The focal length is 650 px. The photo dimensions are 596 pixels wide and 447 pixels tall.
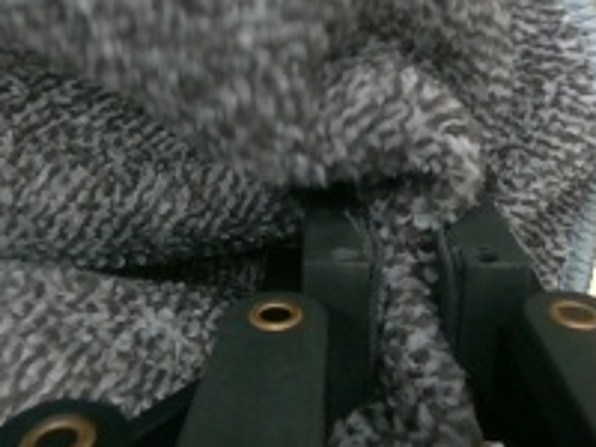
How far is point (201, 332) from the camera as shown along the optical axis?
9.5 centimetres

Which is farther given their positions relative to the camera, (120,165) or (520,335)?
(120,165)

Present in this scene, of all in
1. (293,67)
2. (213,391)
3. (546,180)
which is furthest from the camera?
(546,180)

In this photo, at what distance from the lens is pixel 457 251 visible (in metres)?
0.080

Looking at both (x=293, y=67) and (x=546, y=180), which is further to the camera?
(x=546, y=180)

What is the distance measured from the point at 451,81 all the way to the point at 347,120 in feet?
0.068

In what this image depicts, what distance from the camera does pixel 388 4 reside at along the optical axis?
87 millimetres

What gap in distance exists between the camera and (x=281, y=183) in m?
0.094

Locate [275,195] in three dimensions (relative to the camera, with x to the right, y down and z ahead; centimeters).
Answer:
(-0.3, -0.4, 9.6)

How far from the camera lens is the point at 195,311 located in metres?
0.097

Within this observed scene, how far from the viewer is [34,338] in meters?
0.090

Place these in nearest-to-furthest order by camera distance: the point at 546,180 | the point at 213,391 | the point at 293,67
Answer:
the point at 213,391 → the point at 293,67 → the point at 546,180

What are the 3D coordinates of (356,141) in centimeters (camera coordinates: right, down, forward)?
(0.8, -1.1, 8.8)

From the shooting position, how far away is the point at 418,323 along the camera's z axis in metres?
0.084

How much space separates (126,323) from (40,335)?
1.1cm

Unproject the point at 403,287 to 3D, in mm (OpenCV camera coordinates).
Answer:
(14, 8, 87)

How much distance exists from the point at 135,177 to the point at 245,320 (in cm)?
3.4

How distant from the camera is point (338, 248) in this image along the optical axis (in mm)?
82

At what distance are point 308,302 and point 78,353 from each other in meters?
0.035

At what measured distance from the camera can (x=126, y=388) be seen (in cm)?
9.0

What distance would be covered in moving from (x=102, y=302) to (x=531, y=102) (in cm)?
7.9

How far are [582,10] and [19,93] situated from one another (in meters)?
0.101

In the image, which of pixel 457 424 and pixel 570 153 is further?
pixel 570 153
